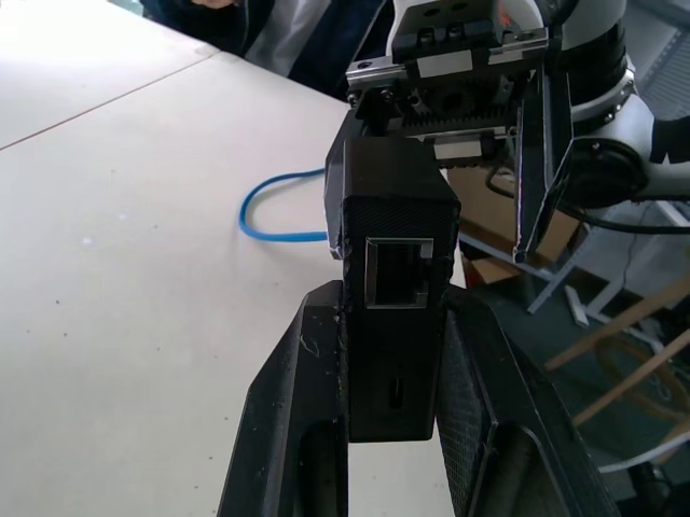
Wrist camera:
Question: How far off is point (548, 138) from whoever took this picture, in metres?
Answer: 0.122

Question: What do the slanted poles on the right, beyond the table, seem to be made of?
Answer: Wood

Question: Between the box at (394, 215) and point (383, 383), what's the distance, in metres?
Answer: 0.035

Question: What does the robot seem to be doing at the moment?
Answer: Gripping a black part

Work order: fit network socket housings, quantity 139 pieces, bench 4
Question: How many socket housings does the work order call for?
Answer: The work order calls for 139 pieces.

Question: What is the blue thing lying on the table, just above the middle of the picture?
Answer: It is a curved blue cable or cord.

